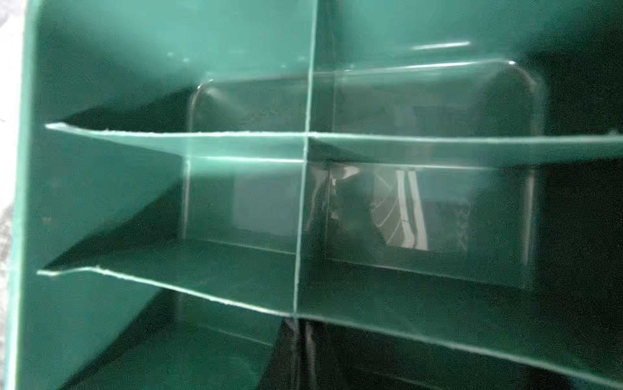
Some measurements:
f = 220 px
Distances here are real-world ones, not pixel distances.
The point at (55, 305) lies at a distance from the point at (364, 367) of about 0.185 m.
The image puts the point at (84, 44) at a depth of 0.118 m.
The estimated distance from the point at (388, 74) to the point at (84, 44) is 0.173 m.
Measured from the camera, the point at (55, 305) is 0.120 m away.
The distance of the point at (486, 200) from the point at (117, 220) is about 0.224 m.
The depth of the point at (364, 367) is 0.142 m.
